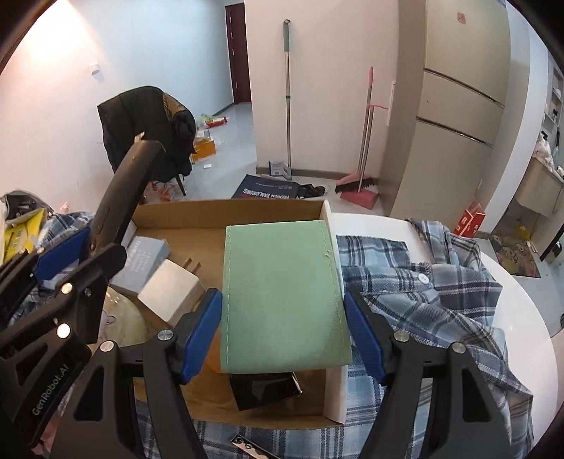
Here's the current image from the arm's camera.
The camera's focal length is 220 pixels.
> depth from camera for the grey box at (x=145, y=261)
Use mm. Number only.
183
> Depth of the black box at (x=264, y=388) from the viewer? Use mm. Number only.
107
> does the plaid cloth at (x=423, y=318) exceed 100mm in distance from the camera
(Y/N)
Y
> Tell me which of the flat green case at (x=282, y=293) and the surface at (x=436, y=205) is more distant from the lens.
surface at (x=436, y=205)
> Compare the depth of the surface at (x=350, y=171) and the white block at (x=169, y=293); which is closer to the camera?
white block at (x=169, y=293)
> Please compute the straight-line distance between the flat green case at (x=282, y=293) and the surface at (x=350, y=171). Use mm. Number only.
1557
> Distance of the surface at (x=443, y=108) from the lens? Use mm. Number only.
641
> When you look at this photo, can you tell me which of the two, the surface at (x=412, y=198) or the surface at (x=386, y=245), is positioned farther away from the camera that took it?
surface at (x=412, y=198)
